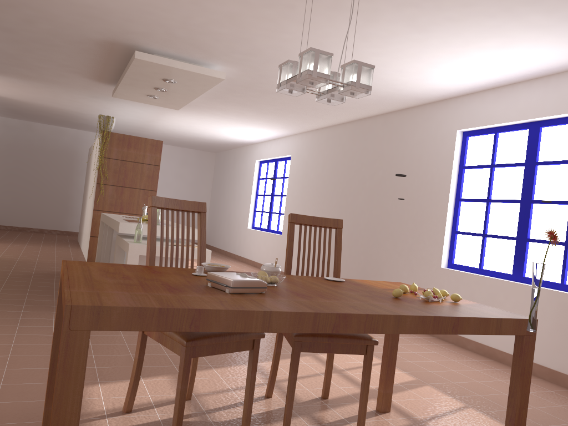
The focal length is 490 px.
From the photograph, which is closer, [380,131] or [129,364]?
[129,364]

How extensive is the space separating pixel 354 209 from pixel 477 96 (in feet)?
7.63

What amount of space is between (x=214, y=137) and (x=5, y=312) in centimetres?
671

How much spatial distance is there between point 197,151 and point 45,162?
358cm

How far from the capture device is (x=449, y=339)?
4.85m

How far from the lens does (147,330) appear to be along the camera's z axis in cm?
137

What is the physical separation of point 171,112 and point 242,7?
4649 millimetres

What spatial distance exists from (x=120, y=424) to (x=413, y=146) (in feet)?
14.7

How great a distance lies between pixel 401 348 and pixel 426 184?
192 cm

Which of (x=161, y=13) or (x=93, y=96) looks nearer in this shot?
(x=161, y=13)

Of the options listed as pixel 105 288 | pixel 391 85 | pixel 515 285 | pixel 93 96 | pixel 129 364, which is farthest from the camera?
pixel 93 96

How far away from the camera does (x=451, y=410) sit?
2959 millimetres

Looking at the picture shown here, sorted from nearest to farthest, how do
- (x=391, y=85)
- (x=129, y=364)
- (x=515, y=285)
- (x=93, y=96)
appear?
(x=129, y=364) < (x=515, y=285) < (x=391, y=85) < (x=93, y=96)

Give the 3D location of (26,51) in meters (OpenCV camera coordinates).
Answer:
(-2.82, -1.77, 5.40)

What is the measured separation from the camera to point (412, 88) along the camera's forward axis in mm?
5031

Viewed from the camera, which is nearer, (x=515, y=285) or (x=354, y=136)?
(x=515, y=285)

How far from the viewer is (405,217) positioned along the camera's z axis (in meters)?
5.69

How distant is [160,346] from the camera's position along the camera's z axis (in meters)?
3.53

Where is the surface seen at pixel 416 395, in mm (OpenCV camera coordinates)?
(852, 1169, 3155)

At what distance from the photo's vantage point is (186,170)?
41.6 ft

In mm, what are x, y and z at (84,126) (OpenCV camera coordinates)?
(-4388, -1910, 10825)

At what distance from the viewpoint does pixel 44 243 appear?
364 inches

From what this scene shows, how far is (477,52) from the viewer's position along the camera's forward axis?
387 cm
